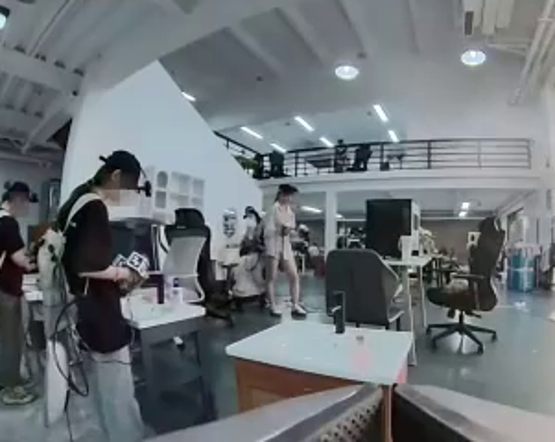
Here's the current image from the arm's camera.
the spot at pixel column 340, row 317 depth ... 112 centimetres
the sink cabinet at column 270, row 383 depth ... 92 centimetres
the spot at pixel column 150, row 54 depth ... 241 centimetres
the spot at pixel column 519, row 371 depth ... 123 centimetres
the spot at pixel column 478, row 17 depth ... 372 centimetres
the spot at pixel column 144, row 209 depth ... 407 centimetres
